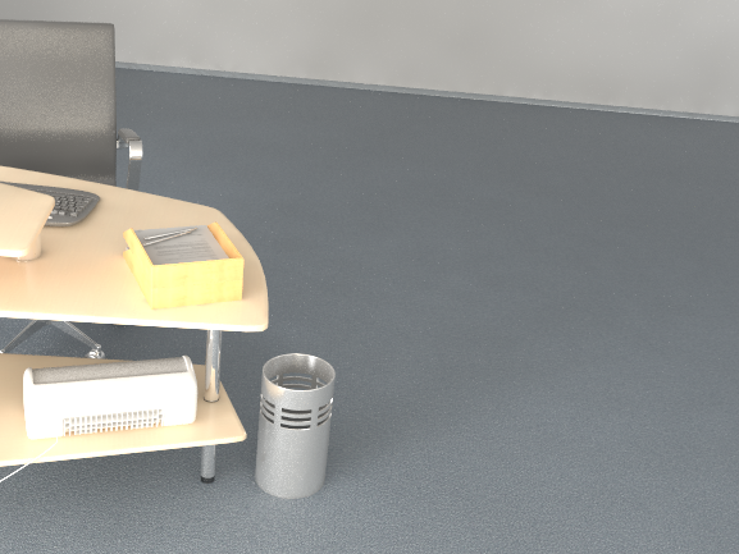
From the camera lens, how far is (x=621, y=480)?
357 cm

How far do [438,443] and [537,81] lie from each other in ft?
13.4

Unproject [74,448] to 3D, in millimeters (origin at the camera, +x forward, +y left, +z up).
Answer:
(2992, 761, -443)

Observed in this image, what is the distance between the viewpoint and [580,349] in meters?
4.33

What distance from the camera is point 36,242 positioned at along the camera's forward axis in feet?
9.60

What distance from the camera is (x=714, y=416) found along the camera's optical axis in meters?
3.98

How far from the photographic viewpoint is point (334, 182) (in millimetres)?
5662

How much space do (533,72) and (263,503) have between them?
4.56 metres

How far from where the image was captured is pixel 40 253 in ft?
9.70

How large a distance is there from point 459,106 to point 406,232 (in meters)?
2.08

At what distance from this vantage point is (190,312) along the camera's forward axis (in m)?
2.76

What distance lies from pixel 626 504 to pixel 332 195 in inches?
99.0

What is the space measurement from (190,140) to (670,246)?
8.30 feet

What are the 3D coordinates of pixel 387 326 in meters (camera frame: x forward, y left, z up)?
(4.35, -0.07, -0.19)

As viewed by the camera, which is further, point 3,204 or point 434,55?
point 434,55

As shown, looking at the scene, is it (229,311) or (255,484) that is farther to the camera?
(255,484)

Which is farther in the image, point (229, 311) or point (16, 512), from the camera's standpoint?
point (16, 512)

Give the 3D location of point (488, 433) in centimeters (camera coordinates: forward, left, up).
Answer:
(375, -39, -51)

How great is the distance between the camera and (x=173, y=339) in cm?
411

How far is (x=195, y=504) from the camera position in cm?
328

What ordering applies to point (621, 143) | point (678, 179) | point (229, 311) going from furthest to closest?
point (621, 143) → point (678, 179) → point (229, 311)

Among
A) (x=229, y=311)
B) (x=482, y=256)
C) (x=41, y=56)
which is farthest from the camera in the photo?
(x=482, y=256)

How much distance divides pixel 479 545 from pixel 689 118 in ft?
15.9
